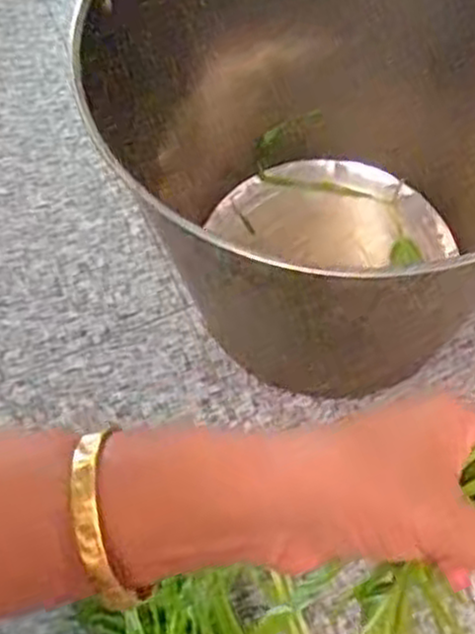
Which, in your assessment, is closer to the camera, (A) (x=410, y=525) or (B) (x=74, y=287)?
(A) (x=410, y=525)

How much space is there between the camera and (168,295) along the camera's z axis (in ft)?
2.285

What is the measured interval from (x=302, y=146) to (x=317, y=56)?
0.100 metres

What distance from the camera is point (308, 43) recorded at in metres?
0.650

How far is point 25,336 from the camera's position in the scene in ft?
2.242

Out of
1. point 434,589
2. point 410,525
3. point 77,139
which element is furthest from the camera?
point 77,139

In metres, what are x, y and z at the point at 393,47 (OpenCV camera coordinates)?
(0.139, -0.240, 0.664)

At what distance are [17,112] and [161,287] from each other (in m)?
0.272

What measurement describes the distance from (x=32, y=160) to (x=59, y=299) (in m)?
0.163

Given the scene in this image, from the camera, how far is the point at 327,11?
0.623 meters

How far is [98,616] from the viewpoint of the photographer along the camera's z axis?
1.897 ft

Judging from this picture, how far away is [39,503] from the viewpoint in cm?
26.5

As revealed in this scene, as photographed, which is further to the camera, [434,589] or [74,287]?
[74,287]

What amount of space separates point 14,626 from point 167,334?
9.64 inches

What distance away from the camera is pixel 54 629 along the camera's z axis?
22.69 inches

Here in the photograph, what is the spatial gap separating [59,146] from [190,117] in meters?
0.161

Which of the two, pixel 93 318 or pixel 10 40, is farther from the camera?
pixel 10 40

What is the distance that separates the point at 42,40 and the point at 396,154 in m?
0.415

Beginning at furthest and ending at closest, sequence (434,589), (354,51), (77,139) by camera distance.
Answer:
(77,139) → (354,51) → (434,589)

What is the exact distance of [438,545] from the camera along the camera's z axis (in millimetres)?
270

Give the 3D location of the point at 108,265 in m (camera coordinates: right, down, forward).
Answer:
(-0.117, -0.049, 0.718)

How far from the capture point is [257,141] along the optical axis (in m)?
0.726

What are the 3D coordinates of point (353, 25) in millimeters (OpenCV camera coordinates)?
(99, -251, 642)
